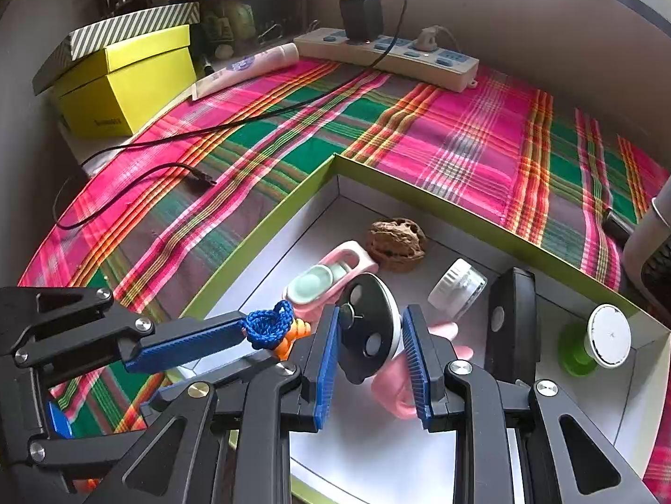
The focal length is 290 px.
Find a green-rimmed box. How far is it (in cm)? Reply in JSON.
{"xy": [258, 231], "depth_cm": 13.3}
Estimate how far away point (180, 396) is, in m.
0.060
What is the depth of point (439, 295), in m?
0.127
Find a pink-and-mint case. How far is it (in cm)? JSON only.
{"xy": [324, 280], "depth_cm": 13.0}
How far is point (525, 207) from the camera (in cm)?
18.6
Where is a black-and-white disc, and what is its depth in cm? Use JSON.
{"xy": [369, 330], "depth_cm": 10.8}
